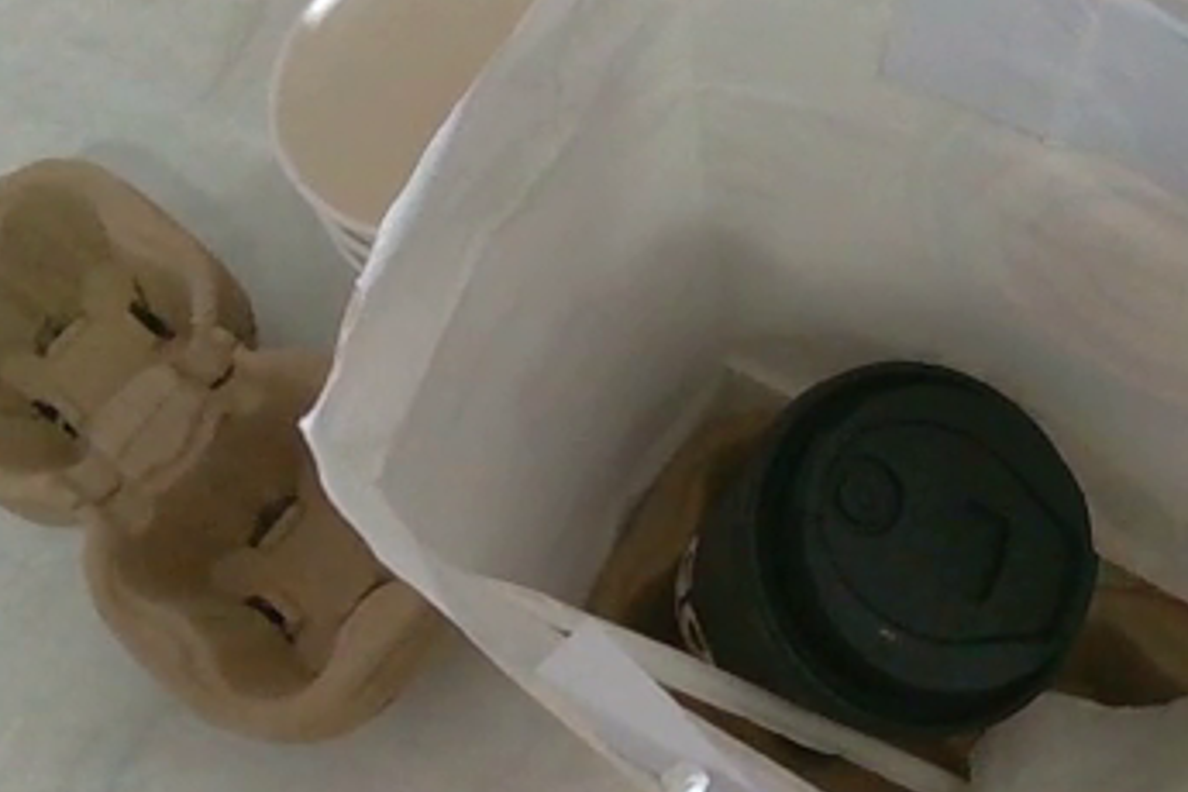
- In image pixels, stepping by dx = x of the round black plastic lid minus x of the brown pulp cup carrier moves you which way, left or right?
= right
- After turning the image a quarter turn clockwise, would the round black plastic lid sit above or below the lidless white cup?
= below
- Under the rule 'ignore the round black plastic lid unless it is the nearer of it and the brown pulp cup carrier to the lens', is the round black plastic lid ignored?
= no
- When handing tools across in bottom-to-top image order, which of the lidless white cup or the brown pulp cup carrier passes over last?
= the lidless white cup
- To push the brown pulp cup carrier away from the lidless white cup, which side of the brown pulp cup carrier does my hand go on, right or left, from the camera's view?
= right
